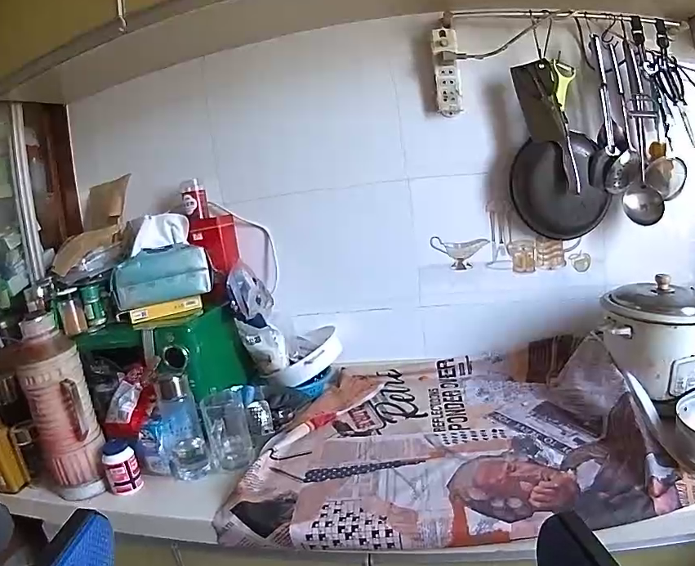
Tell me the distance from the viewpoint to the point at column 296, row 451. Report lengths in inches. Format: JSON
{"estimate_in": 33.8}
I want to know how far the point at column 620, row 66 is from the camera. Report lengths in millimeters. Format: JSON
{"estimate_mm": 876}
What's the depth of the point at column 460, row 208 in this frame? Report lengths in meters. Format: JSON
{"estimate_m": 1.063}
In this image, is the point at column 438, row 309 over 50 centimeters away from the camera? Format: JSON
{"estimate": true}
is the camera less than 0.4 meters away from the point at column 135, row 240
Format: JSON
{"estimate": false}
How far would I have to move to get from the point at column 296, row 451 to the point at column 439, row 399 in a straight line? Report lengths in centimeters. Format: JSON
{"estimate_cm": 32.8}
